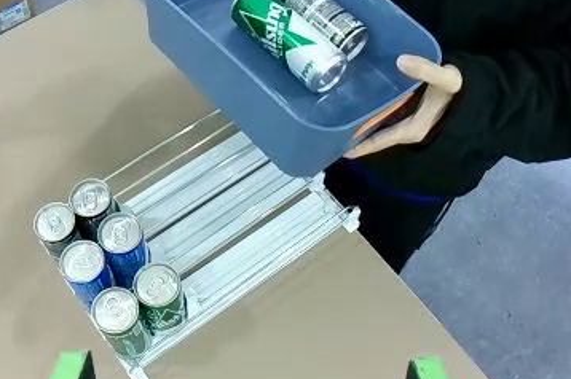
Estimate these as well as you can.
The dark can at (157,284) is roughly 1.8 inches across.
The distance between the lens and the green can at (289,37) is 22.3 inches.
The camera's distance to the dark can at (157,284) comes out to 24.4 inches.
